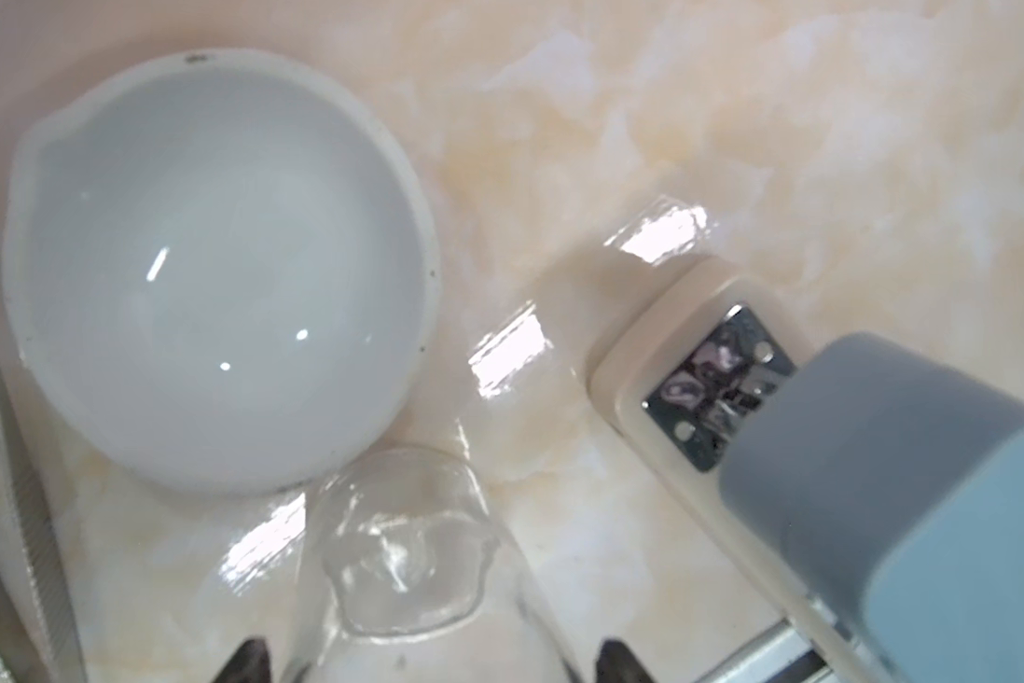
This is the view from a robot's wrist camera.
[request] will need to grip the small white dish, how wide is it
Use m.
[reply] 0.067 m
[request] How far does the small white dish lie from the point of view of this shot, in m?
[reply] 0.107 m
